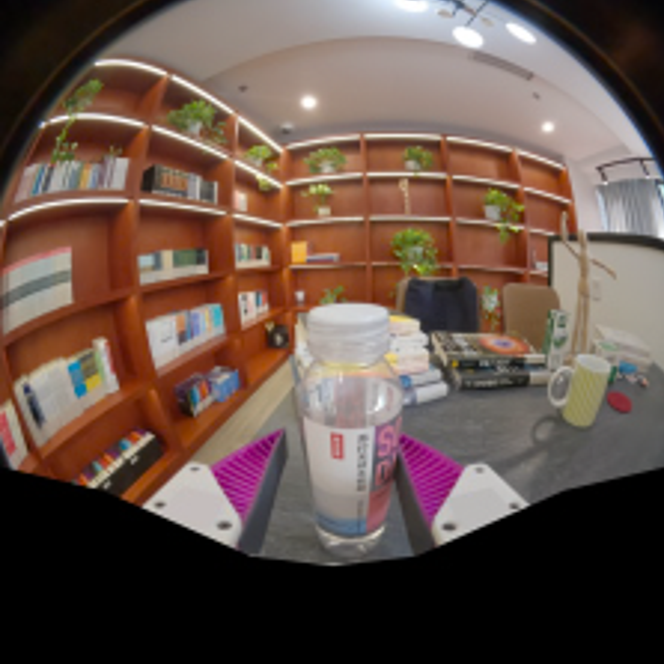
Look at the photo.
**Question:** Where in the image do you see a grey table, and how far from the camera (in centimetres)? Answer absent if you can't see it.
**Answer:** 507,439, 26.3 cm

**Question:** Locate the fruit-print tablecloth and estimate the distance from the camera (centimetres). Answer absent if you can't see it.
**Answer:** absent

